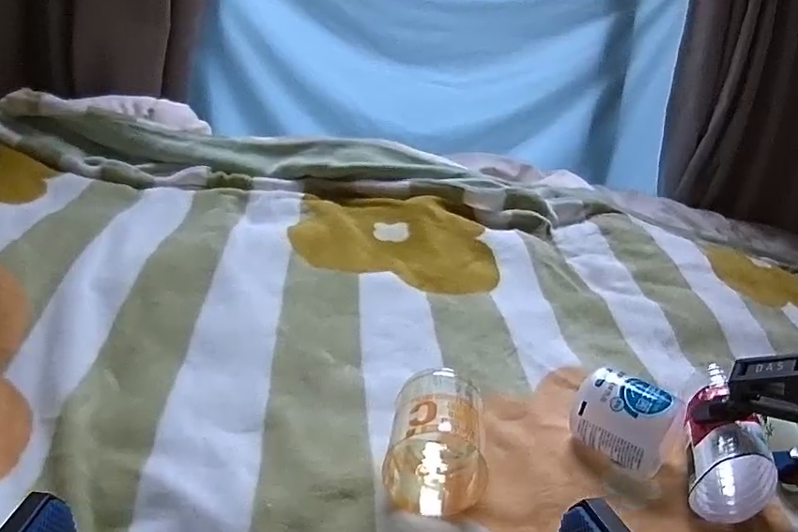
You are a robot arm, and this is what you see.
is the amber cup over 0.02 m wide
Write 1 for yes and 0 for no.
1

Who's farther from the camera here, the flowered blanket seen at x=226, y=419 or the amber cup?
the flowered blanket

